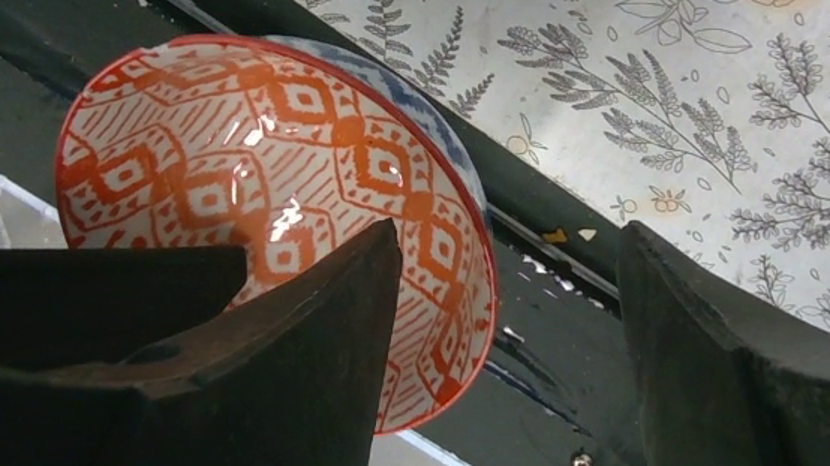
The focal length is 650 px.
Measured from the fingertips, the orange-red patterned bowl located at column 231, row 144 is 0.09 m away.
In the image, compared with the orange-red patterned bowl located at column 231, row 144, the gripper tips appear lower.
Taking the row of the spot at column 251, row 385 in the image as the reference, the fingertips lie above it.
